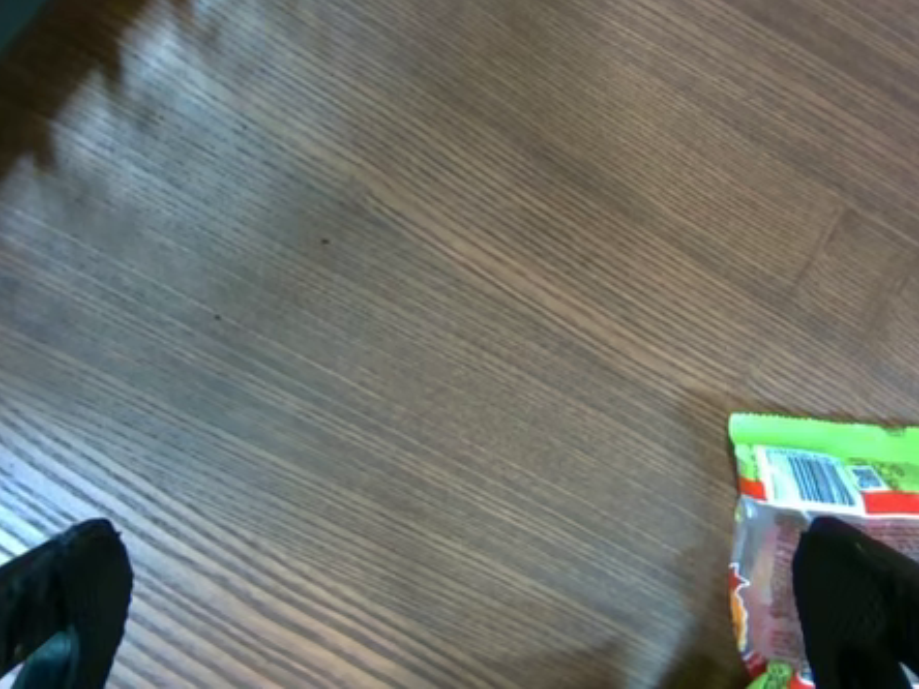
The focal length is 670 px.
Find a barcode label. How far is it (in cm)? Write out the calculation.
Location: (806, 478)
Opposite edges: (764, 476), (851, 484)
Apparent size = sqrt((851 - 764)^2 + (484 - 476)^2) = 87 px
Actual size: about 3.4 cm
Depth = focal length * actual size / apparent size = 670 * 3.4 / 87 = 26.2 cm
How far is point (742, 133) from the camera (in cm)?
25.8
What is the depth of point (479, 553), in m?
0.245
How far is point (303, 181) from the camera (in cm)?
24.1
